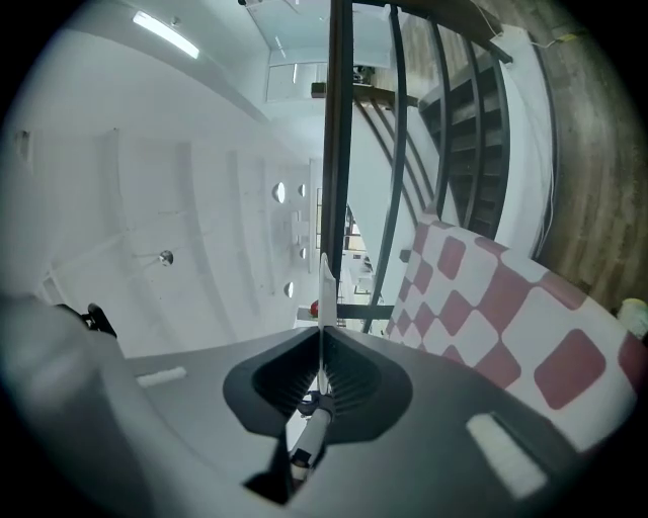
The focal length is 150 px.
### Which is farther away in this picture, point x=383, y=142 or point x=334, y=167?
Point x=383, y=142

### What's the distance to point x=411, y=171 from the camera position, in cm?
168.6cm

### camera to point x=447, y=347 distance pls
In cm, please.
25.6cm

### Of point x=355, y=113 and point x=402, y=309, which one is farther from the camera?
Point x=355, y=113

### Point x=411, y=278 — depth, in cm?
45.6cm

